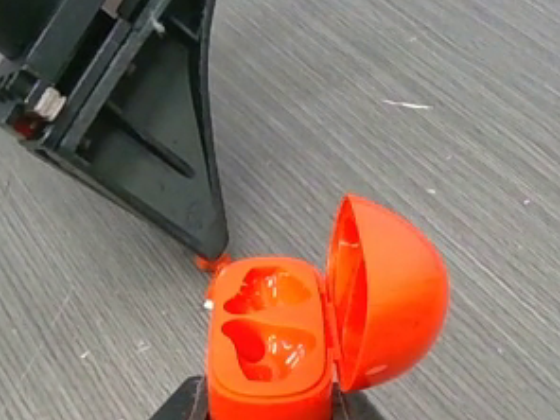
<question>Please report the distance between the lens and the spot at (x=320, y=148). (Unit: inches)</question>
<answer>14.3 in</answer>
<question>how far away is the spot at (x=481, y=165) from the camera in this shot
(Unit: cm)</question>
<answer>35.2 cm</answer>
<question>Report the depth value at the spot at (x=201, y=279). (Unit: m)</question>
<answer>0.310 m</answer>
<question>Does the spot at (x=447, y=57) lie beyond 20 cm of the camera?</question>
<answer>yes</answer>
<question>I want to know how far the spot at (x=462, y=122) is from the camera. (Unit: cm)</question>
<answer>37.3 cm</answer>
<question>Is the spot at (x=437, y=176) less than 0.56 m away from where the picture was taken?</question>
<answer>yes</answer>
